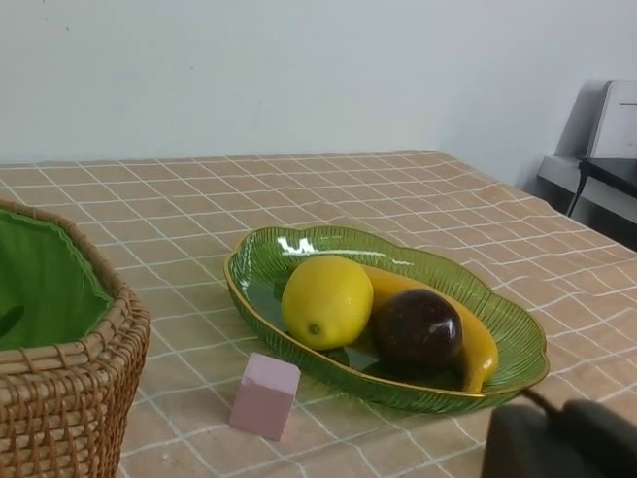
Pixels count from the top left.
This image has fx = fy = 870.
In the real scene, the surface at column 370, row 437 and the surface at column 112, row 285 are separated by 23.5cm, point to point.
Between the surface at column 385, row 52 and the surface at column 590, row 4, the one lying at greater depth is the surface at column 590, row 4.
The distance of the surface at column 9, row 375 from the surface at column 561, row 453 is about 26.0cm.
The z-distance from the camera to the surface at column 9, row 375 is 31.9cm.
